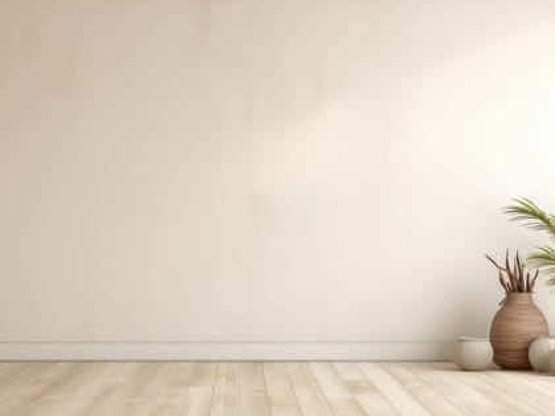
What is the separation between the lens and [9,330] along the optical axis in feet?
15.9

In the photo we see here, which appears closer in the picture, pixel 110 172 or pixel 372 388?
pixel 372 388

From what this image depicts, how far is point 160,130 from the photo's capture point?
4.93m

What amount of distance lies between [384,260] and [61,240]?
1882 mm

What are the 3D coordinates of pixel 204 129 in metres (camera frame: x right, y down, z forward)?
(-0.43, -0.46, 4.95)

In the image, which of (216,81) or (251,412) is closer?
(251,412)

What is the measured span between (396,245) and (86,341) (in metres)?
1.88

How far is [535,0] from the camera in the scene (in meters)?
5.08

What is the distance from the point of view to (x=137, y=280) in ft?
16.0

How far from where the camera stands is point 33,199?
4.89 meters

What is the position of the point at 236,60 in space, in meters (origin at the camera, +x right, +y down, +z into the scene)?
(-0.24, -0.86, 4.97)

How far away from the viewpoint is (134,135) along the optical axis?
4.92m

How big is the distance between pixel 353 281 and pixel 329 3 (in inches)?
64.3

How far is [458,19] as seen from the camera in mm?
5040

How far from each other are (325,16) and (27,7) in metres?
1.75

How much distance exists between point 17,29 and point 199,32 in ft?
3.50

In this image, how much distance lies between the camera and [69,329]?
15.9 feet

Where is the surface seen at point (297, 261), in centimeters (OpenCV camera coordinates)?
(11, 31, 494)

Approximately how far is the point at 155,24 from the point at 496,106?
6.73 feet

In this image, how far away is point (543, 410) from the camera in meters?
3.48
